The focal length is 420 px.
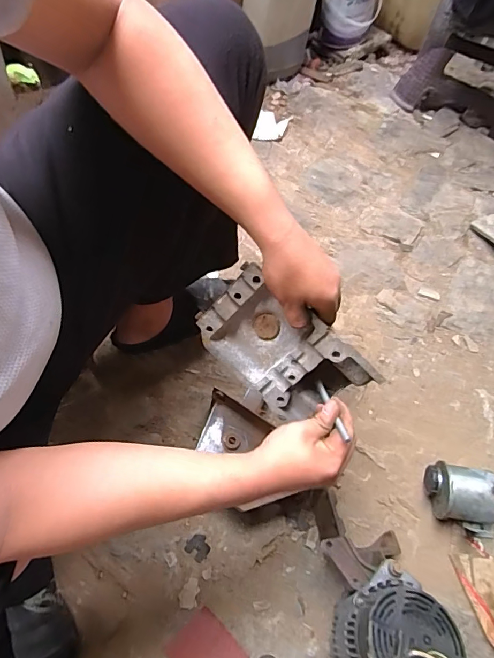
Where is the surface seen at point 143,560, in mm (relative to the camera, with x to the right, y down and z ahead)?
(-167, 369, 637)

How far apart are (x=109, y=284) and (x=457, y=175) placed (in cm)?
91.4

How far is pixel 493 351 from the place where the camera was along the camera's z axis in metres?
0.867

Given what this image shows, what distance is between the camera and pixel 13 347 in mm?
335

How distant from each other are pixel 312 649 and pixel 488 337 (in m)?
0.655

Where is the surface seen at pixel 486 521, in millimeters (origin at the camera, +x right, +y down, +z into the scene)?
(369, 302, 669)

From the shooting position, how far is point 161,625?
1.980ft

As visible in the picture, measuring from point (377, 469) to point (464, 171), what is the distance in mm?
764

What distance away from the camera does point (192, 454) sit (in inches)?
17.84

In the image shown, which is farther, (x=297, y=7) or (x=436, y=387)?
(x=297, y=7)

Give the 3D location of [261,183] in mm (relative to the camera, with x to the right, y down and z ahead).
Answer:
(12, -140, 409)

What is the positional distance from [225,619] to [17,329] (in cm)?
55.7

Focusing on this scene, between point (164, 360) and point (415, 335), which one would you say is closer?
point (164, 360)

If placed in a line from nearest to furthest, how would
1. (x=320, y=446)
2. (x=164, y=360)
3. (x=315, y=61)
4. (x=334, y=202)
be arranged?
(x=320, y=446) → (x=164, y=360) → (x=334, y=202) → (x=315, y=61)

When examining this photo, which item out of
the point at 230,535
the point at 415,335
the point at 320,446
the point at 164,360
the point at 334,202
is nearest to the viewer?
the point at 320,446

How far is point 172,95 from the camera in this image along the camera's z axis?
365mm

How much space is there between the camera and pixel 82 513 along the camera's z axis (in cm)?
36.6

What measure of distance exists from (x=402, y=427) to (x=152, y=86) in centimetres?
69.3

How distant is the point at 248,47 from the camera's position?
1.457 ft

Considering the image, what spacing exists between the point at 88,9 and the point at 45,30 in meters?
0.036

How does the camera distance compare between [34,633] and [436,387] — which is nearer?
[34,633]

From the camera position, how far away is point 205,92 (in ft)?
1.267

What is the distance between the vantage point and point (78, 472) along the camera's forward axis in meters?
0.387
